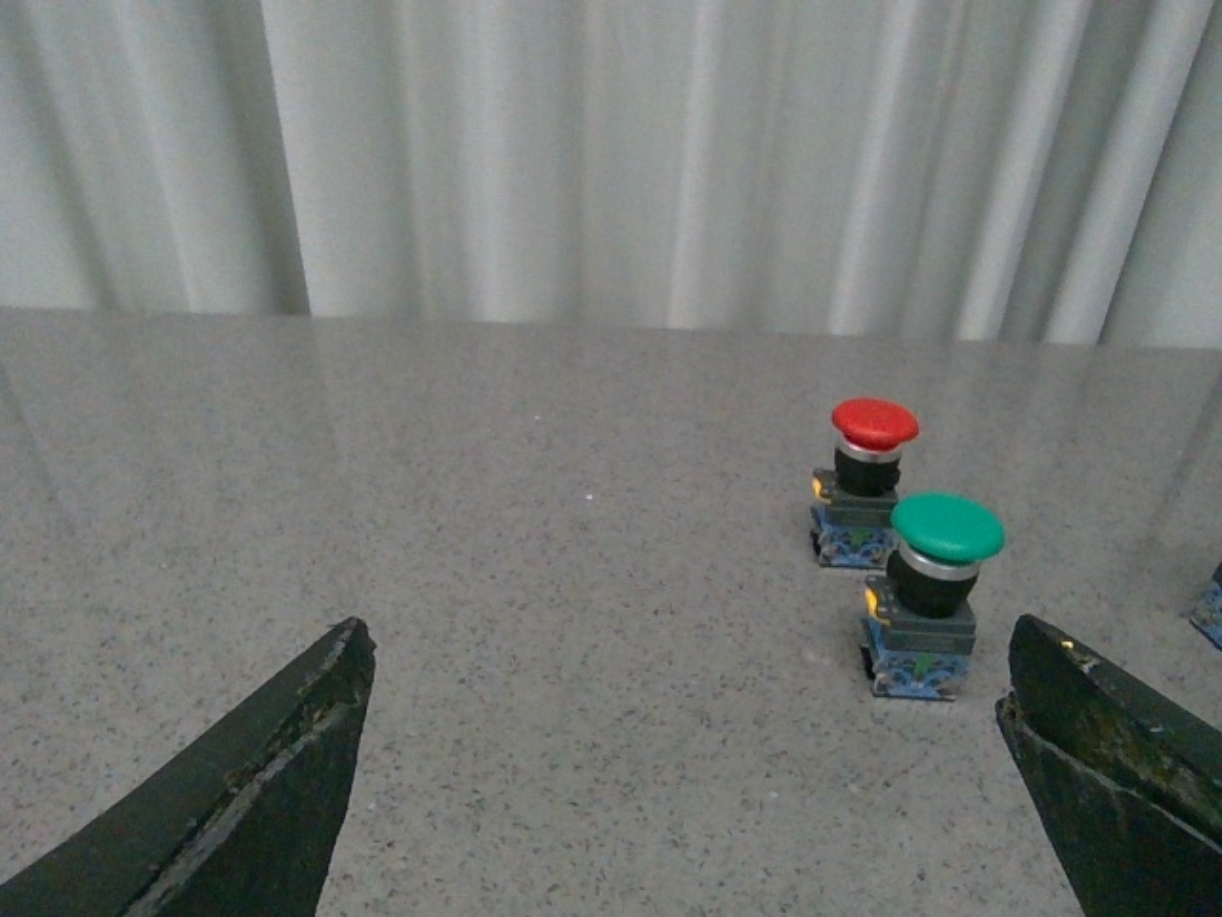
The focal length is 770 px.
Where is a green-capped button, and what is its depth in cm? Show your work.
Location: (948, 526)
Endpoints: (894, 528), (1003, 528)
Span in the image = 1003 - 894 = 109 px
Real span ≈ 3.7 cm
Distance from the camera = focal length * real span / span in the image = 770 * 3.7 / 109 = 26.1 cm
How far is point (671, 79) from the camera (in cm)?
58.0
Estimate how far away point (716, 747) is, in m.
0.274
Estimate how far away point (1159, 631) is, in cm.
33.7
